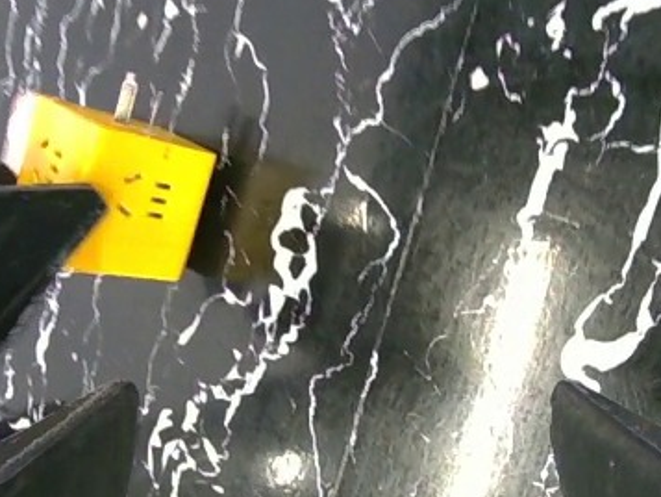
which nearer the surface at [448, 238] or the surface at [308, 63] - The surface at [448, 238].
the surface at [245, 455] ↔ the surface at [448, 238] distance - 13 cm.
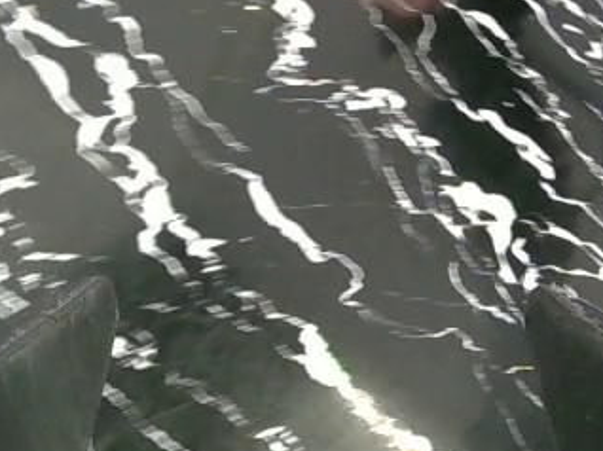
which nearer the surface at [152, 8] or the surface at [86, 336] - The surface at [86, 336].
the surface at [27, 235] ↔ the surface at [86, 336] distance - 18 cm.
